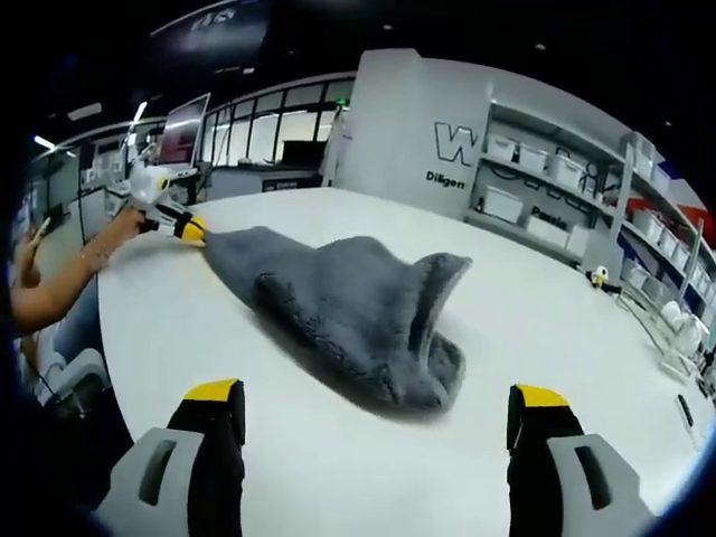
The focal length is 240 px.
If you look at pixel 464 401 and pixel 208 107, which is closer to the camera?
pixel 464 401

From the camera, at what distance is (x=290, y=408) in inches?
6.11

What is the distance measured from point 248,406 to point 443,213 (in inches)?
110.16

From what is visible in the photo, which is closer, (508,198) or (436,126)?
(508,198)

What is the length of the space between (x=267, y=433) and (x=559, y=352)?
38.1cm

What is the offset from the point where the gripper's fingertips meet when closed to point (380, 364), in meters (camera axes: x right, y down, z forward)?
(-0.004, 0.012, 0.051)

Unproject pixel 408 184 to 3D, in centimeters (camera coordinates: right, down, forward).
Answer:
(45.4, -114.5, 267.7)

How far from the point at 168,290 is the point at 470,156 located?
2822 mm

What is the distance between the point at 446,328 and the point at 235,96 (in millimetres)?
6609

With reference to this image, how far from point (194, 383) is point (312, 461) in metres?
0.118

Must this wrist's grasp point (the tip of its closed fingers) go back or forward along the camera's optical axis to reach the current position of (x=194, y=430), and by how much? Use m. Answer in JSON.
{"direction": "back", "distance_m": 0.068}

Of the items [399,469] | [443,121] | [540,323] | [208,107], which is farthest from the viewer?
[208,107]

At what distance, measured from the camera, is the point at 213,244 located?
33.2cm

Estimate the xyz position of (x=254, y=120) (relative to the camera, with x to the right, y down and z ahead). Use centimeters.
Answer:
(-262.5, -356.9, 396.0)

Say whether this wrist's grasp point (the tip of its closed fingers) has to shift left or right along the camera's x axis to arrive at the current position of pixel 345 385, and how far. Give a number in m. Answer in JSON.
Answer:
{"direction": "left", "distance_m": 0.034}

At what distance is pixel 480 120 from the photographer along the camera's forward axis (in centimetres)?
202.8

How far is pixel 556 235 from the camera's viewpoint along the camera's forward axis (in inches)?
68.67

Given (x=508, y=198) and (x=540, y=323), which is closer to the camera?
(x=540, y=323)

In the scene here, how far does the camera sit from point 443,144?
233.3cm

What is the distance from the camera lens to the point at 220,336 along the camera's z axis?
0.659 ft

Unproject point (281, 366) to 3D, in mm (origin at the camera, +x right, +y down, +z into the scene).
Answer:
(-80, 78, 191)

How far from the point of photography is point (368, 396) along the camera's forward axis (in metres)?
0.181

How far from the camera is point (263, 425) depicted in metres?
0.136

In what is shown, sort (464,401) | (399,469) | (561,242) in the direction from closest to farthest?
(399,469)
(464,401)
(561,242)

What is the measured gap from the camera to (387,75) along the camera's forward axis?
2.134 meters

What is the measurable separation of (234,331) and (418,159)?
2.819 metres

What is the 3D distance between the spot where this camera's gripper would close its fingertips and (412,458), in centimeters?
7.7
